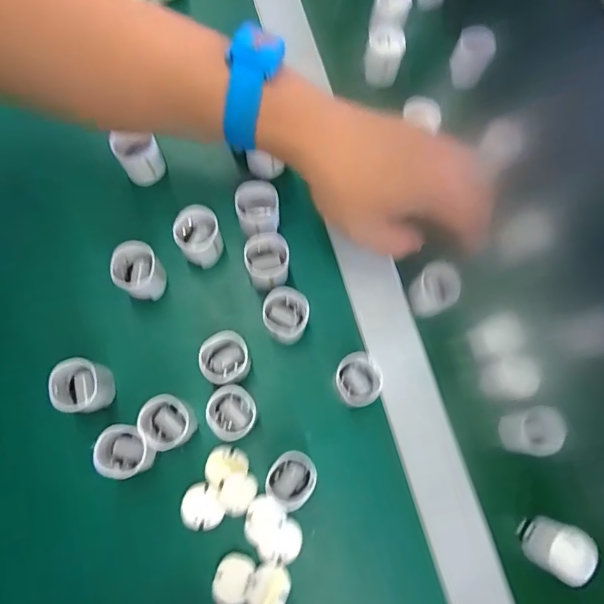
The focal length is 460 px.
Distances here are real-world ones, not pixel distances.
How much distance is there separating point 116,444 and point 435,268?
25.0cm

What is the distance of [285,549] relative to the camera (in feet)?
0.967

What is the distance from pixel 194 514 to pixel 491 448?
505mm

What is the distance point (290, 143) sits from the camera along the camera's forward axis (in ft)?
0.887

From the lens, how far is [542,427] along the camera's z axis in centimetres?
31.1

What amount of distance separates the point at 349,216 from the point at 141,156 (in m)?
0.159

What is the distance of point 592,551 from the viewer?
283 millimetres

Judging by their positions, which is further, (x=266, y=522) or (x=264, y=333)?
(x=264, y=333)

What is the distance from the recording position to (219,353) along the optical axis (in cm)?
31.5

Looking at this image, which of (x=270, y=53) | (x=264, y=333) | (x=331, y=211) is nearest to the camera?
(x=270, y=53)

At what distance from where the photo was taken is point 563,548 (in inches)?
11.51

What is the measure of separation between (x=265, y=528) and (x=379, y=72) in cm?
36.5

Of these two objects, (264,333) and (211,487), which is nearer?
(211,487)

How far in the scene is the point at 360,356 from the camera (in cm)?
30.1

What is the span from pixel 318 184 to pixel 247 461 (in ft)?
0.618

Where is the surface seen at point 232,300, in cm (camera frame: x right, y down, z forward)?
(-5.3, -0.1, 35.2)

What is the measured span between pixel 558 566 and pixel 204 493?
237mm

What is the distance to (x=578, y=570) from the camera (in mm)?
282

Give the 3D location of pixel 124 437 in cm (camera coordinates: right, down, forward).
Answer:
(-11.6, 8.9, 30.3)

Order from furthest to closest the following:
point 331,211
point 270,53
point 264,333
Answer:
point 264,333, point 331,211, point 270,53

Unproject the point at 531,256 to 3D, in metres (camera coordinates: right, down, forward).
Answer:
(0.411, -0.081, 0.799)

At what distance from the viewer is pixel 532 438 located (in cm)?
31.2
